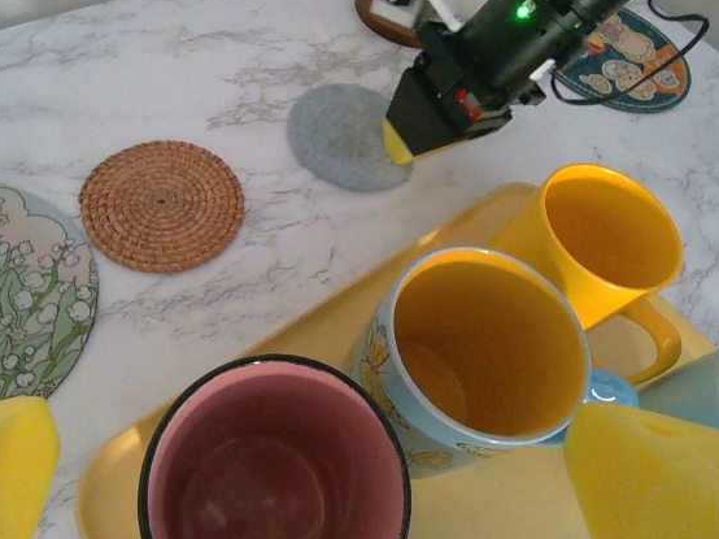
If the image were rotated 180 degrees in its own plane, which side of the pink cup located at <275, 479> would the yellow cup located at <613, 239> be on, left or right?
(a) left (b) right
Answer: (a)
Tap the pink cup located at <275, 479> on its left side, camera view. Does the pink cup located at <275, 479> end up farther or closer, relative to the yellow cup located at <613, 239>?
(a) farther (b) closer
Answer: (b)
Scanning upward from the bottom edge of the image, which of the yellow cup located at <613, 239> or the pink cup located at <275, 479> do you hit last?
(a) the pink cup (b) the yellow cup
Answer: (b)
